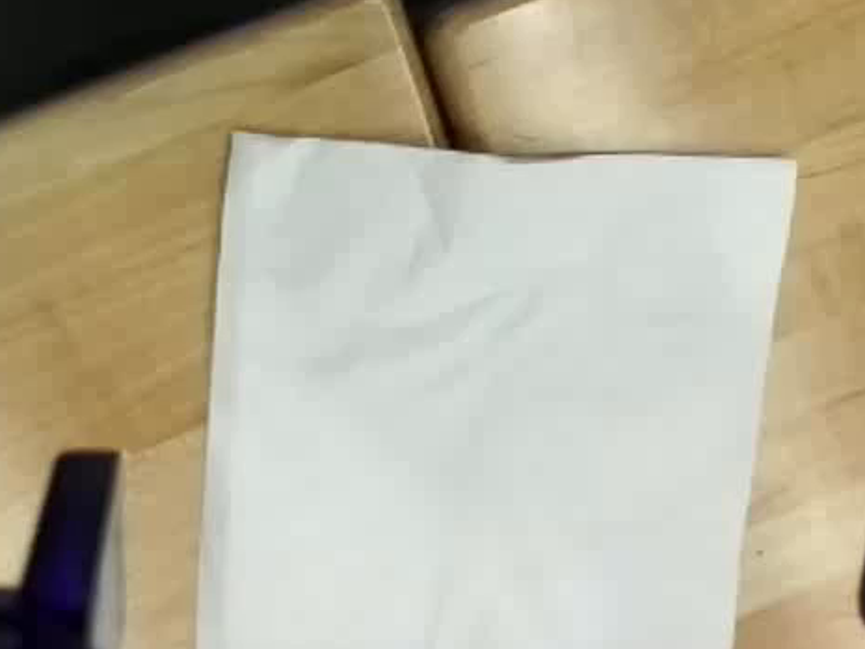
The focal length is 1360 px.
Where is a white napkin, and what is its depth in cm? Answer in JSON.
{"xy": [497, 432], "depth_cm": 39.8}
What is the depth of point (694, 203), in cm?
39.2
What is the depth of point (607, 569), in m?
0.412
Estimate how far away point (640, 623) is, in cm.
41.7
